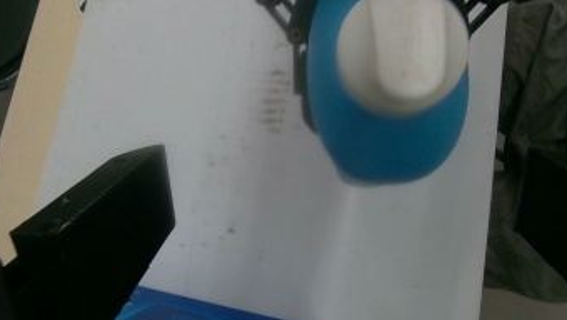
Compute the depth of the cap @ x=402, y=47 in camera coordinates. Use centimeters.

About 8.0 centimeters from the camera.

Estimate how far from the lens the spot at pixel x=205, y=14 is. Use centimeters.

Depth: 43.7 centimeters.

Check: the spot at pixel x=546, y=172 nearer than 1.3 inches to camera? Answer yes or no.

No

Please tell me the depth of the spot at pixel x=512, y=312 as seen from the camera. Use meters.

I'd say 0.930 meters.

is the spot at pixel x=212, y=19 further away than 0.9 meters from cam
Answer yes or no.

No

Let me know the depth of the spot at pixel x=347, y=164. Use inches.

The camera is 4.6 inches from the spot at pixel x=347, y=164.

